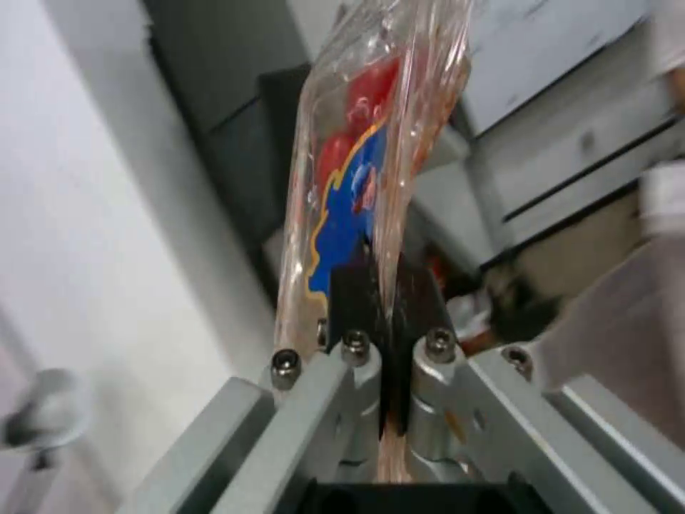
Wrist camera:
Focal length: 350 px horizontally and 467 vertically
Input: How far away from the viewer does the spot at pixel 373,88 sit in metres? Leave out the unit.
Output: 0.131
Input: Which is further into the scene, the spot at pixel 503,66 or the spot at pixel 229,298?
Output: spot at pixel 503,66
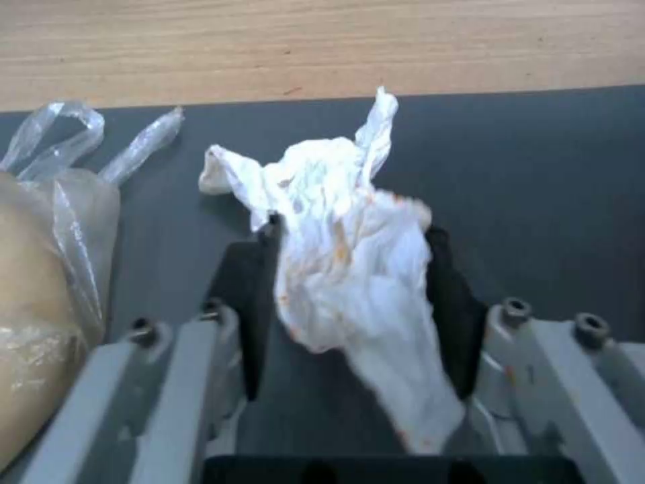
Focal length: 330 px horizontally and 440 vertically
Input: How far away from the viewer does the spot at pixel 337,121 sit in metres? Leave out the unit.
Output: 0.176
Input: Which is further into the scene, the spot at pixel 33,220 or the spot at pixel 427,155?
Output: spot at pixel 427,155
